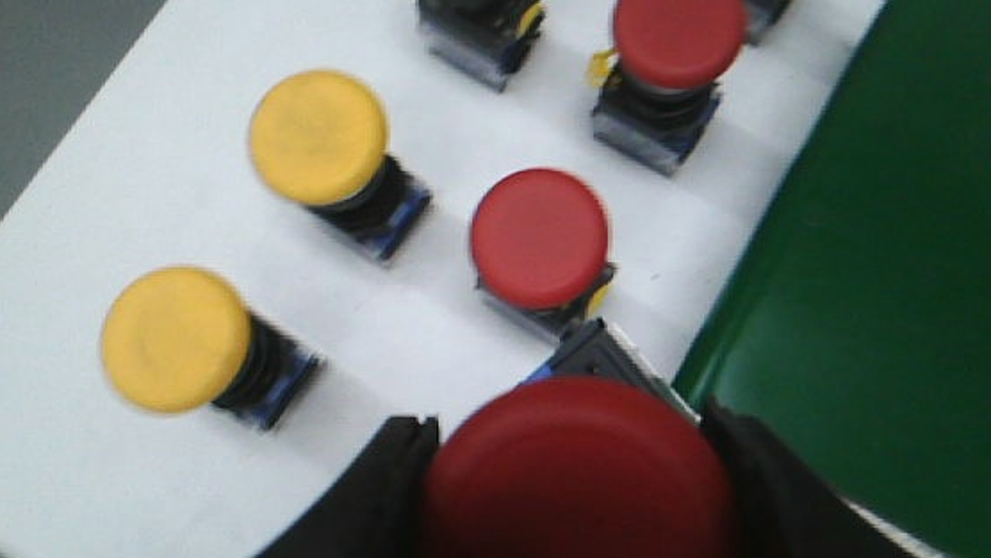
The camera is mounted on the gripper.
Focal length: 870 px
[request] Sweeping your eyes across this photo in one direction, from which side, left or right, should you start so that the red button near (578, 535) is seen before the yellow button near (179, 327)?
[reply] right
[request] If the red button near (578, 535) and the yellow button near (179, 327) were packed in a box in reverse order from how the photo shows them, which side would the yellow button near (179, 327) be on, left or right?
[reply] right
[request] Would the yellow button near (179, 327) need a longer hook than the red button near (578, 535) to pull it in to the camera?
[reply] yes
